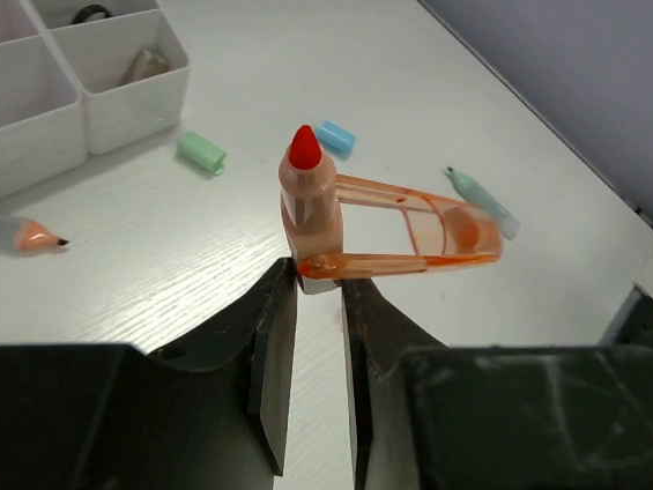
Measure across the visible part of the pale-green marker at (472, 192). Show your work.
True size ~ 10.6 cm
Edge pixels: (447, 168), (516, 233)
Size in pixels = sqrt((516 - 447)**2 + (233 - 168)**2) = 95 px
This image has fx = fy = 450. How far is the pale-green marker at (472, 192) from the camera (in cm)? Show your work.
Depth = focal length * true size / size in pixels = 450 * 10.6 / 95 = 50.2 cm
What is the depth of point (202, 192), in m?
0.396
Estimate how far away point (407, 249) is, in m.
0.444
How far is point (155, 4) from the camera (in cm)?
36.9
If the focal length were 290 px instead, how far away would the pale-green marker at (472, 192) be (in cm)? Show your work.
Depth = focal length * true size / size in pixels = 290 * 10.6 / 95 = 32.4 cm
